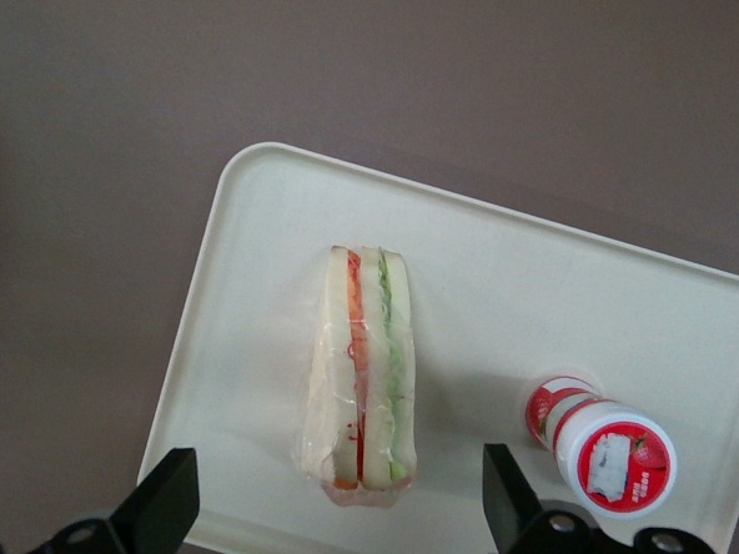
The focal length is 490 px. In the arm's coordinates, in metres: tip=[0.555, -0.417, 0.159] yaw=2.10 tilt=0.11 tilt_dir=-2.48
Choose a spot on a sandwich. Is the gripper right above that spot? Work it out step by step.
Sandwich: at (360, 392)
Where the gripper would land: (349, 375)
Offset right in the picture ~ 0.005 m
Offset up in the picture ~ -0.007 m
Picture right, in the arm's axes = (cos(yaw), sin(yaw)) = (cos(2.10), sin(2.10)) = (-0.505, 0.863)
Picture up, in the arm's axes = (-sin(yaw), cos(yaw)) = (-0.863, -0.505)
Move = offset right * picture right + offset up * picture up = 0.005 * (-0.505, 0.863) + (-0.007) * (-0.863, -0.505) = (0.004, 0.008) m
Goal = tip + move = (0.555, -0.417) + (0.004, 0.008) = (0.559, -0.409) m
Length of the move = sqrt(0.004**2 + 0.008**2) = 0.009 m
Lined up (within 0.02 m)? 0.009 < 0.02, so yes
